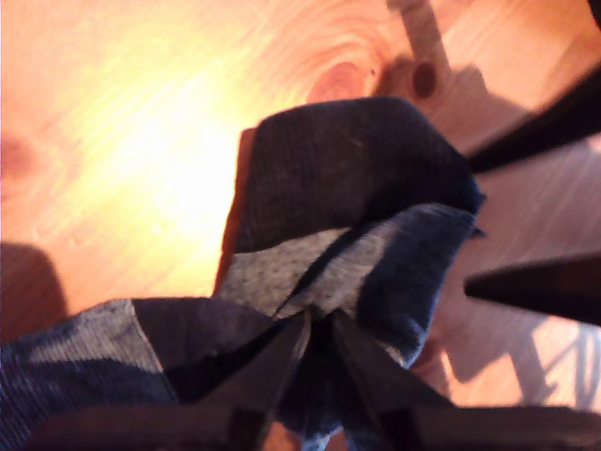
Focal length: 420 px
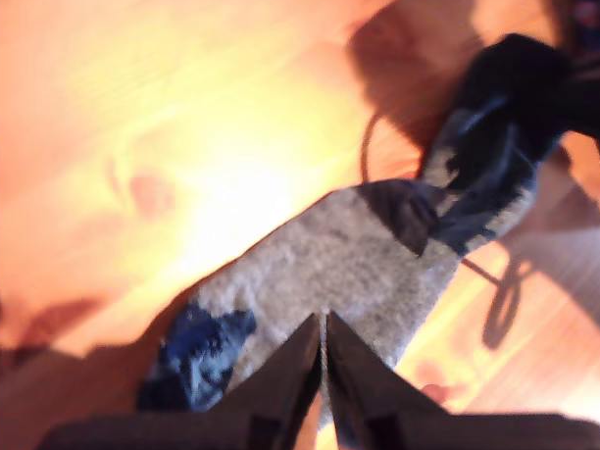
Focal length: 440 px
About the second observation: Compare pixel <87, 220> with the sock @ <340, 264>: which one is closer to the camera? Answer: pixel <87, 220>
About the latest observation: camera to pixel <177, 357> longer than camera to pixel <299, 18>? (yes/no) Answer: No
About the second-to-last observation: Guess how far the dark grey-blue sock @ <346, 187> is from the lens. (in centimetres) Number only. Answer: 12.6
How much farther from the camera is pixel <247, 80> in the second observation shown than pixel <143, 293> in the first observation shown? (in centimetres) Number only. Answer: 6.5
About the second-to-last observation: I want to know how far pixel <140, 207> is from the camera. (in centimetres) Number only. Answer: 11.8
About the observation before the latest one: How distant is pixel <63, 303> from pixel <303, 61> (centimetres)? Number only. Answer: 10.1
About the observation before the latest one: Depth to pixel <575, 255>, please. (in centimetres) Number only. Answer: 19.9
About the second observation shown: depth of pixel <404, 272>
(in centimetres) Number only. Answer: 19.7
